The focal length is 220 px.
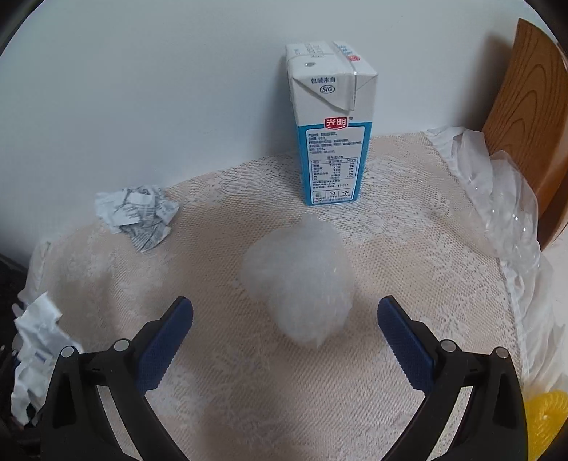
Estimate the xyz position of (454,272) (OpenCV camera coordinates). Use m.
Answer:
(0.126, 0.030, 0.129)

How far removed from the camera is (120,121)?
127 mm

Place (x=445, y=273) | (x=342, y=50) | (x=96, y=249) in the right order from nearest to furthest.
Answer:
(x=342, y=50) → (x=445, y=273) → (x=96, y=249)

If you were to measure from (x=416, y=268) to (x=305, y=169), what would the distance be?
102 mm

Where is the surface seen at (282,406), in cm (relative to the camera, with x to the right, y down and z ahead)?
(-0.1, 10.8, 10.7)

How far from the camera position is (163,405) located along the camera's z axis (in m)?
0.11

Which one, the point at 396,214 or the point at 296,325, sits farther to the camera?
the point at 396,214

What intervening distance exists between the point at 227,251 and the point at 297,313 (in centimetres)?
6.8

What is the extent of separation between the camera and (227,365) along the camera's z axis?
124 millimetres

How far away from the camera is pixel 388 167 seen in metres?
0.18

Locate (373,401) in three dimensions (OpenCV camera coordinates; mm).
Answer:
(55, 105, 100)

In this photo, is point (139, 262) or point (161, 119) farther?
point (139, 262)

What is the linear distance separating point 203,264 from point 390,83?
213mm

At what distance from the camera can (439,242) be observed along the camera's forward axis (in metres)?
0.14

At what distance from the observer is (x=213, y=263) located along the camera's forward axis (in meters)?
0.16

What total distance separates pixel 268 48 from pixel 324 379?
214 millimetres

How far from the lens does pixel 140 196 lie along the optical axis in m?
0.14

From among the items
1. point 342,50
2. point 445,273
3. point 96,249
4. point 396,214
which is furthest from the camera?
point 96,249

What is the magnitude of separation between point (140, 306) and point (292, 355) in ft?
0.41

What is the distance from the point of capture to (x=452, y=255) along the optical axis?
135mm

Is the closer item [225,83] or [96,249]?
[225,83]

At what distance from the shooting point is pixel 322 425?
0.10 metres

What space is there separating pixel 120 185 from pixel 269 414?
23.9 centimetres
